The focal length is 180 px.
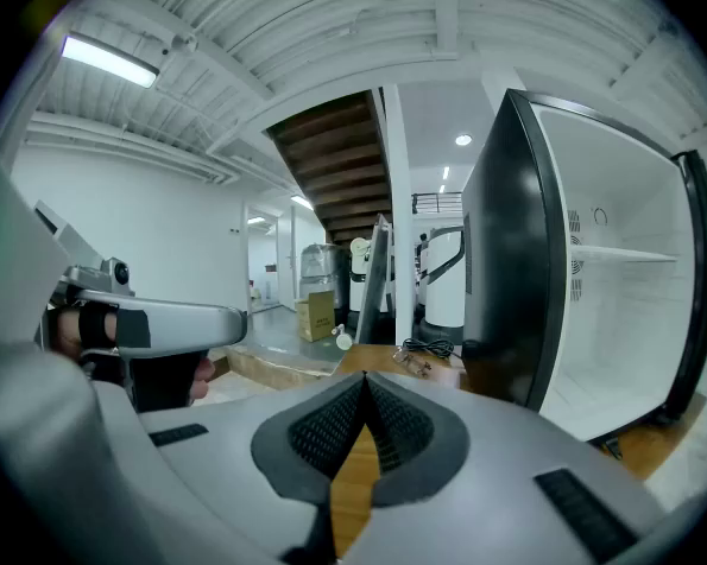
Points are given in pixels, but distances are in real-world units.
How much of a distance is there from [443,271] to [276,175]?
10.093 feet

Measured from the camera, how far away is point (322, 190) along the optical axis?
2695 millimetres

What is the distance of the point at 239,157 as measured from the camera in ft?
6.837

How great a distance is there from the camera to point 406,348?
648mm

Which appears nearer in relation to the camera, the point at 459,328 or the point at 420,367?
the point at 420,367

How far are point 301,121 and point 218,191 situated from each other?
74.12 inches

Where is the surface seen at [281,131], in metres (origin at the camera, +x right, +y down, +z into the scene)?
(-0.990, -2.010, 1.906)

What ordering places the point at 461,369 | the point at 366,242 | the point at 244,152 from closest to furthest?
1. the point at 461,369
2. the point at 366,242
3. the point at 244,152

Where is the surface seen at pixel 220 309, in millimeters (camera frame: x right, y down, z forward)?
(-93, 18, 110)

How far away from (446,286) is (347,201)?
2.118 metres

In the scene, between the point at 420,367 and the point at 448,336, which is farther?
the point at 448,336

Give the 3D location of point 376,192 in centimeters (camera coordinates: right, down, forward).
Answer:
(33.0, -135.7, 253.6)

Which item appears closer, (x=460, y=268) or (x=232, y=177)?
(x=460, y=268)

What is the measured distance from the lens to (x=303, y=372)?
59.71 inches

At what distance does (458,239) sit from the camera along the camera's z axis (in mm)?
1368

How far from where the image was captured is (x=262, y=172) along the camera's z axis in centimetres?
251.6

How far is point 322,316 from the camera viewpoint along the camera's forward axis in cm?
216.7

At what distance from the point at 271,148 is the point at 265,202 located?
1.524 metres

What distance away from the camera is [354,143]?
6.723 feet

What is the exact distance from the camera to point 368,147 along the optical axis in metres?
2.066

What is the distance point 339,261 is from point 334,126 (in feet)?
5.940

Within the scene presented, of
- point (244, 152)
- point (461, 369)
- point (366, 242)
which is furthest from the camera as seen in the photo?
point (244, 152)

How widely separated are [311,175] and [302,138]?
0.562m
